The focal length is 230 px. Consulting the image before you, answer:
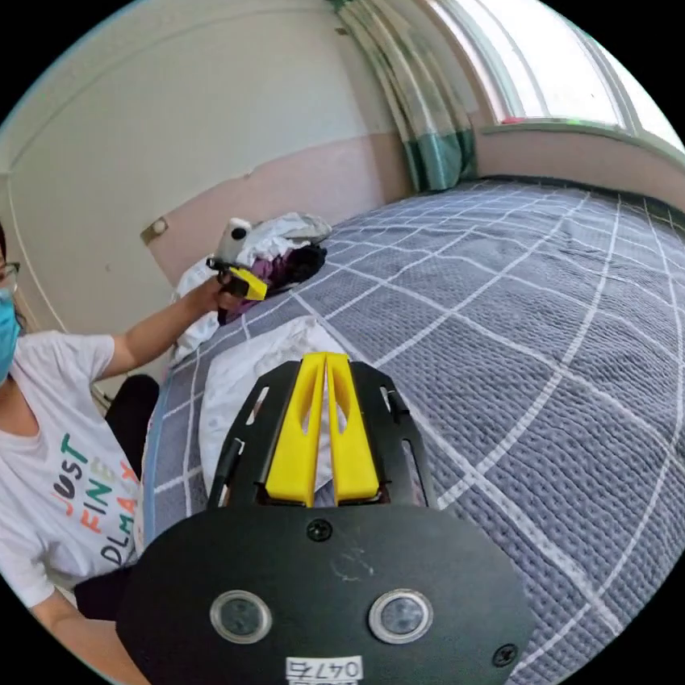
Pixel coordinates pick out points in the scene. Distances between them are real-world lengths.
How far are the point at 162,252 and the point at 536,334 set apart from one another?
1.485 metres

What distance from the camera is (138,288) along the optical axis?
830 mm

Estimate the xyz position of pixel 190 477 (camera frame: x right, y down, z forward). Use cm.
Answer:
(-20.0, 17.4, 22.2)

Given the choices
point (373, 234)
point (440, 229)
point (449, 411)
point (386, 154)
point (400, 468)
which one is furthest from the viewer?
point (386, 154)

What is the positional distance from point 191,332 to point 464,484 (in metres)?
0.646

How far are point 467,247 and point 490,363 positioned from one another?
1.108ft

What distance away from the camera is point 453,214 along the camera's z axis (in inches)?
26.48

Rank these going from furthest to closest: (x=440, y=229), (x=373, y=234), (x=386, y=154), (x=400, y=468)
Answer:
(x=386, y=154) > (x=373, y=234) > (x=440, y=229) > (x=400, y=468)

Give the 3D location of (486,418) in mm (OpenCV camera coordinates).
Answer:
(132, 67, 174)

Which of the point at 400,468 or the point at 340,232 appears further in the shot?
the point at 340,232

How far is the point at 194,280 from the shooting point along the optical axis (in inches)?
23.20

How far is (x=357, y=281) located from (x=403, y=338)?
222 millimetres

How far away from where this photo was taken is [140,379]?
1.592 feet

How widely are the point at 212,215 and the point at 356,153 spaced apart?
94.2 cm

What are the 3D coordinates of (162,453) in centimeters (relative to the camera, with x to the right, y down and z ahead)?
(-29.4, 17.7, 26.9)

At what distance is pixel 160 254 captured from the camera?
3.089ft

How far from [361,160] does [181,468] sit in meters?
1.676

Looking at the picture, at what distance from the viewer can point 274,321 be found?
1.550 feet

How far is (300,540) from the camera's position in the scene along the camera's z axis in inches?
1.53

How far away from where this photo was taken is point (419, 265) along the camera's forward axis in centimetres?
43.5

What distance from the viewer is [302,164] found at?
1078 mm

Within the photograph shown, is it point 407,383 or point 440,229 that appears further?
point 440,229
